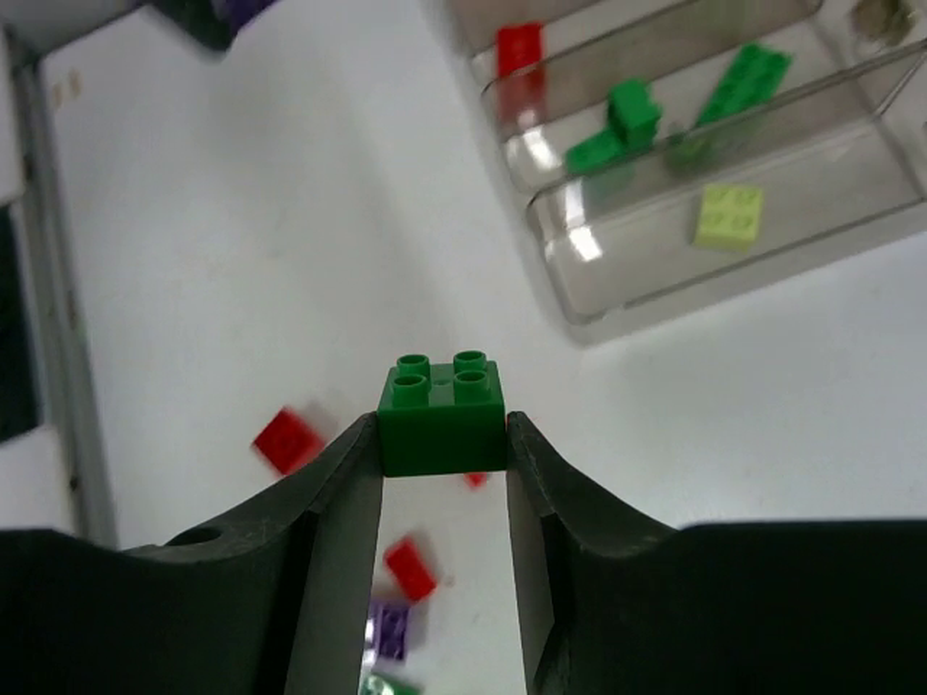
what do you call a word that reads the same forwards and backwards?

it's called a palindrome, like 'level'.

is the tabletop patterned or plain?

it's plain, a pale surface with no obvious pattern.

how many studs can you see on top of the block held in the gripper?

there are four studs on top of it.

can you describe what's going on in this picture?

a black two-fingered gripper is holding a green toy brick above a pale table. more bricks in red, purple and green are scattered below it, and clear containers with green, red and yellow bricks sit toward the upper right. most of the background is a bit blurry.

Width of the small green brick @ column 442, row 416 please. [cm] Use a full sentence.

A grasp on the small green brick @ column 442, row 416 requires a jaw opening of about 3.1 cm.

